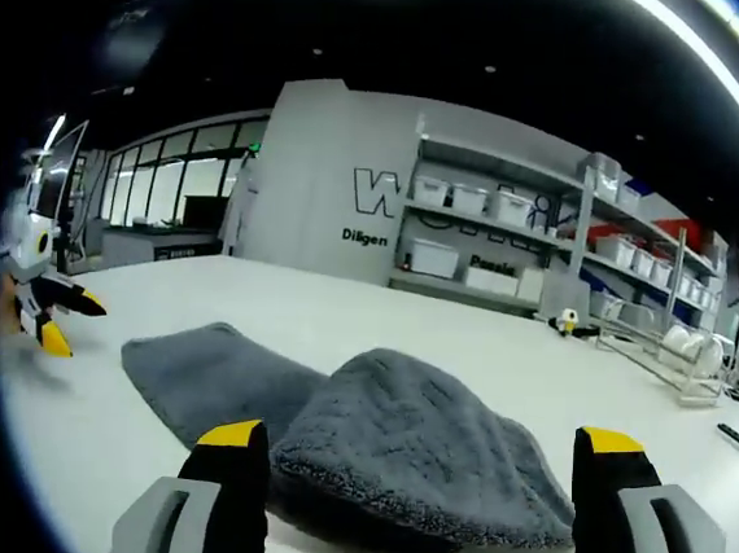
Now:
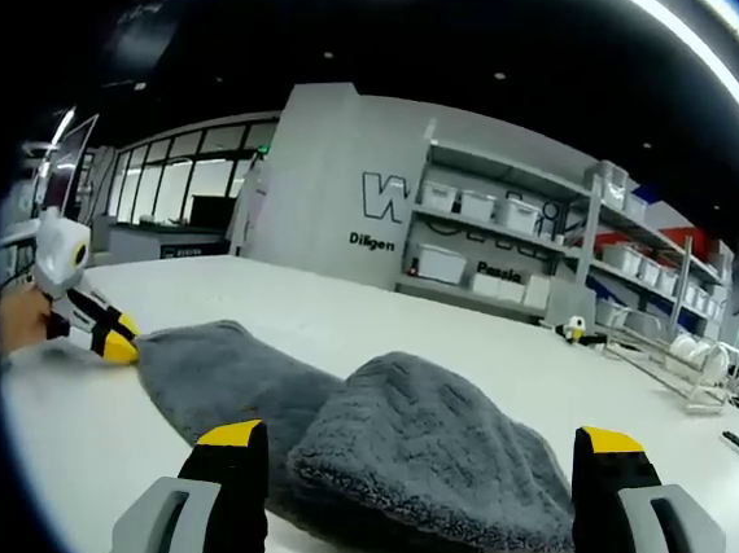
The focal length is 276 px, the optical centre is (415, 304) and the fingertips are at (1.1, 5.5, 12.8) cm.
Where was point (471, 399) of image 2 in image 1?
[454, 394]
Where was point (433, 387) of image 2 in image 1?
[415, 383]
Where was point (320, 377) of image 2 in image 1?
[308, 375]
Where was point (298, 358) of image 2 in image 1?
[289, 356]
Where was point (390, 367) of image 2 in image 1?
[374, 363]
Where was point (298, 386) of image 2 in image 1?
[287, 384]
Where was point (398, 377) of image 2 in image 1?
[381, 373]
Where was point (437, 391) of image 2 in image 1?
[419, 387]
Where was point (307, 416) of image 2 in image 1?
[292, 413]
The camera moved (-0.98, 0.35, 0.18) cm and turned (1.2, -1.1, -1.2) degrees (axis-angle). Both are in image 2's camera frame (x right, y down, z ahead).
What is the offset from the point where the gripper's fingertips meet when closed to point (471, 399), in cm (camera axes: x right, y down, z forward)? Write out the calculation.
Match in image 1: (454, 394)
Lens distortion: too large to triangulate
Depth ≈ 21.0 cm
Right of the camera ≈ 4.5 cm
Down from the camera ≈ 7.7 cm
From the fingertips = (right, down, depth) - fingertips = (4.5, 7.7, 21.0) - (1.1, 5.5, 12.8) = (3.4, 2.2, 8.2) cm
Would the fingertips close on that exact spot? no
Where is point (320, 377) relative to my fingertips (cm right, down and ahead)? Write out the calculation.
Match in image 1: (308, 375)
Lens distortion: small
With the camera's turn undone = (308, 375) rotated by (-1.2, 1.1, 1.2) degrees = (312, 378)
Shift in x = 312 - 320 = -8 px, too small to triangulate
Depth ≈ 26.2 cm
Right of the camera ≈ -9.6 cm
Down from the camera ≈ 7.5 cm
From the fingertips = (right, down, depth) - fingertips = (-9.6, 7.5, 26.2) - (1.1, 5.5, 12.8) = (-10.7, 2.0, 13.4) cm
Would the fingertips close on that exact spot? no
